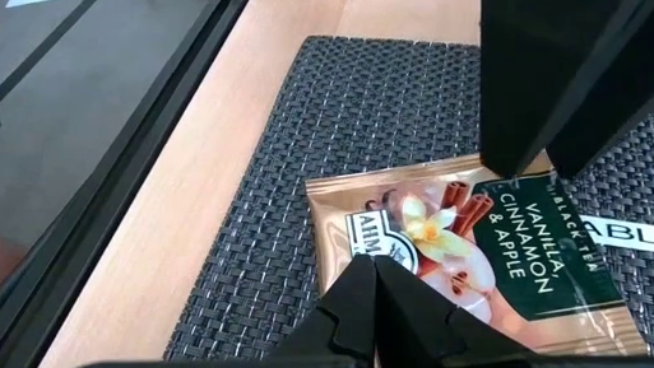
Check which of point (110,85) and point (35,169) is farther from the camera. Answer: Of the pair point (110,85) and point (35,169), the one farther out is point (110,85).
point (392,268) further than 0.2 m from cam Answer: no
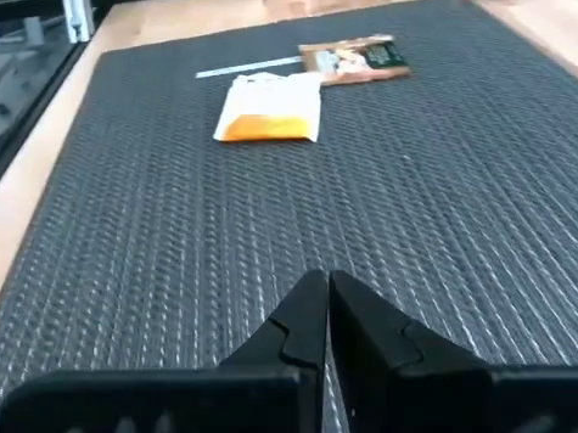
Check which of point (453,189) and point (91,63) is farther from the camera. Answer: Of the pair point (453,189) and point (91,63), the one farther out is point (91,63).
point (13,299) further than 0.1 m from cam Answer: yes
